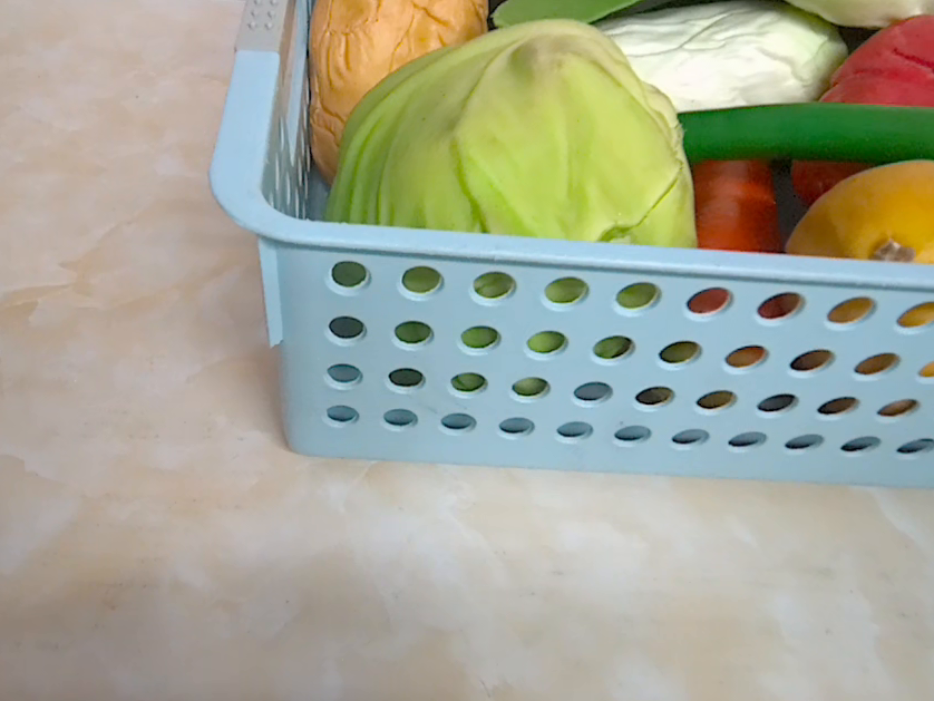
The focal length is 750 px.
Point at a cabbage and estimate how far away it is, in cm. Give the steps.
Position in the image: (519, 137)
Opposite edges: (352, 113), (680, 139)
Size in pixels = √((680 − 352)² + (139 − 113)²) = 329 px
Physical size ≈ 7.9 cm
Depth = focal length × physical size / size in pixels = 750 × 7.9 / 329 = 18.0 cm
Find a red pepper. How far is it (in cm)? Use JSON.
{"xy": [928, 62], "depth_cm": 21.8}
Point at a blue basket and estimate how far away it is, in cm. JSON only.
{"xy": [460, 346], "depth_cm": 16.4}
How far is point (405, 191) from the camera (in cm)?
17.3
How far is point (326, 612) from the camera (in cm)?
18.0
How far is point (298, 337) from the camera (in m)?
0.164
